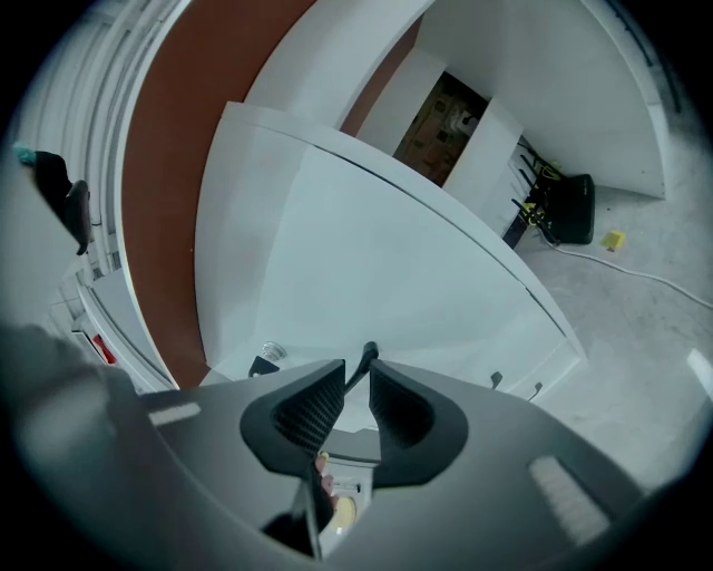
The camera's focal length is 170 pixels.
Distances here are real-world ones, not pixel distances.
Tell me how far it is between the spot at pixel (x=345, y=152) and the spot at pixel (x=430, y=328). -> Straight line: 12.2 cm.
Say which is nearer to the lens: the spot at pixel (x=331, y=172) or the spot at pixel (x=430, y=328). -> The spot at pixel (x=331, y=172), by the look of it.
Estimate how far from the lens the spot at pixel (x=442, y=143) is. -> Maybe 44.3 cm.
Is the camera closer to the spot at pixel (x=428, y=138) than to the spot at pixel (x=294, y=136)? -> no
